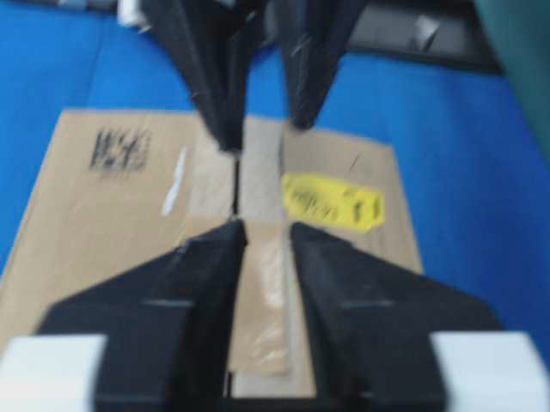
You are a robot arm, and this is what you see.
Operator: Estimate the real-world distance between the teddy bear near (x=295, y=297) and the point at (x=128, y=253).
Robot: No teddy bear in view, so I can't say.
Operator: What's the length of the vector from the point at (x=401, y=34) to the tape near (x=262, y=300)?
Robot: Approximately 533 millimetres.
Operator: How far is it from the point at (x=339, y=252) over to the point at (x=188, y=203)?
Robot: About 190 millimetres apart.
